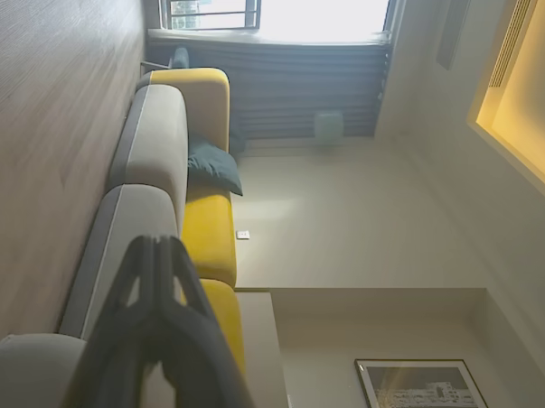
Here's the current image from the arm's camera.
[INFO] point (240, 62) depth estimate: 3.49 m
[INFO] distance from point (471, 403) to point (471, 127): 1.85 m
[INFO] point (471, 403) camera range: 2.44 m
